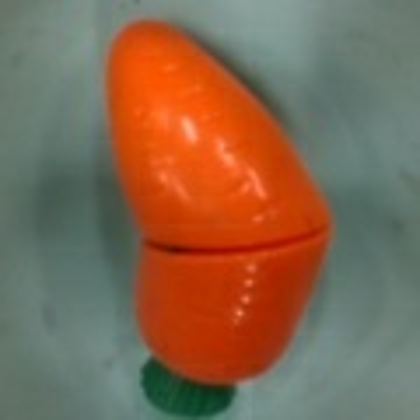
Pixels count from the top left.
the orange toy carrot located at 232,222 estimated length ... 5.9 cm.
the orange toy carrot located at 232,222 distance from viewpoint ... 8.9 cm.
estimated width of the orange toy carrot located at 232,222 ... 3.2 cm.
